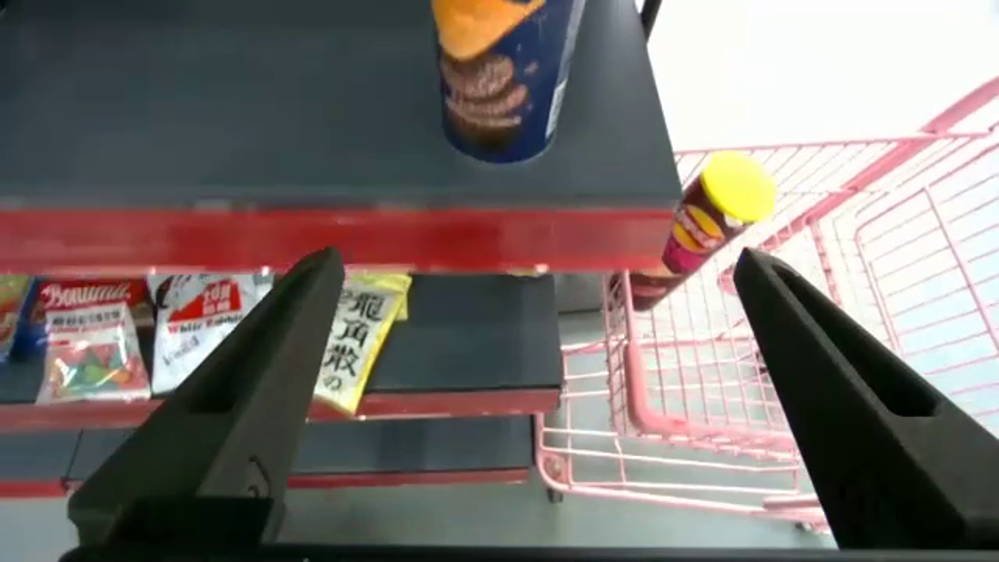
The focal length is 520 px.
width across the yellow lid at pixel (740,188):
7 centimetres.
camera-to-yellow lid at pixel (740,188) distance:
44 centimetres.
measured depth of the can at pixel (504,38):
21 centimetres.
